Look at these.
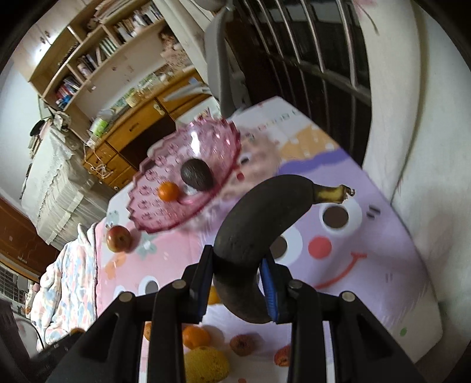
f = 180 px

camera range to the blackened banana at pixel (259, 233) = 10 cm.
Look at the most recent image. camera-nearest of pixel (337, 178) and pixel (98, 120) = Pixel (337, 178).
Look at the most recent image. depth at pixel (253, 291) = 11 cm.
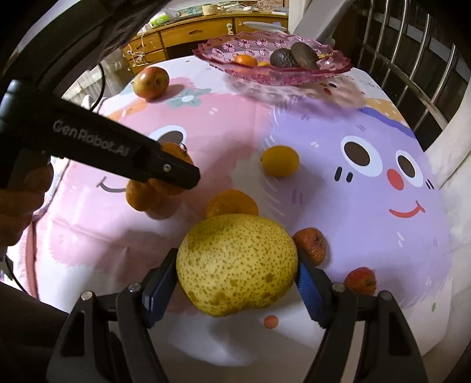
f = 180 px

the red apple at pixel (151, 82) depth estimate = 24 cm.
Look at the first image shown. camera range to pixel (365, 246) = 19 cm.
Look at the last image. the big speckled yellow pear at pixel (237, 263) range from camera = 9 cm.
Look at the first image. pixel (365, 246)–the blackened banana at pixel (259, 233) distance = 19 cm.
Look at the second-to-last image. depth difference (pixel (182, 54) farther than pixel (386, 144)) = 85 cm.
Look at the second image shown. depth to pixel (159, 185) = 13 cm.
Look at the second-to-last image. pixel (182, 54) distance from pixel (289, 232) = 149 cm.
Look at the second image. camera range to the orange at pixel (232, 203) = 14 cm.
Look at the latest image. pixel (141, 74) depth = 23 cm.
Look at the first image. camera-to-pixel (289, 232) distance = 25 cm.
